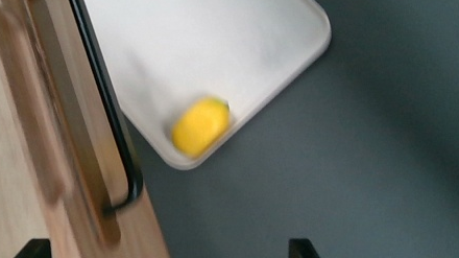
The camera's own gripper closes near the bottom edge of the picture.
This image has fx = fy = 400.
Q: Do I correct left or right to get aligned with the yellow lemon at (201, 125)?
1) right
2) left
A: 1
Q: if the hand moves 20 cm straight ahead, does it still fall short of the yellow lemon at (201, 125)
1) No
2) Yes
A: 2
